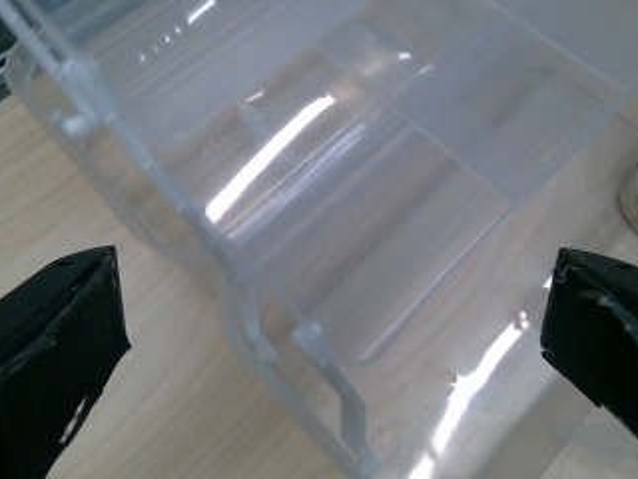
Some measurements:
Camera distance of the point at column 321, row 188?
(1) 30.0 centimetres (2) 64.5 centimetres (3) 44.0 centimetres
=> 1
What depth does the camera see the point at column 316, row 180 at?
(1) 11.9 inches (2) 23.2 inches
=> 1
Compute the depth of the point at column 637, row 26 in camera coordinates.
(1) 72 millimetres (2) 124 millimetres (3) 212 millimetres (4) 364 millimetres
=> 4
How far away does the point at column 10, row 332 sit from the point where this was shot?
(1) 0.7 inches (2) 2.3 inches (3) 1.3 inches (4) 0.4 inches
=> 2
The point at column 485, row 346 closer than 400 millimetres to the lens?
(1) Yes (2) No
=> 1
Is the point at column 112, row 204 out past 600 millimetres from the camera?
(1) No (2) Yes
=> 1
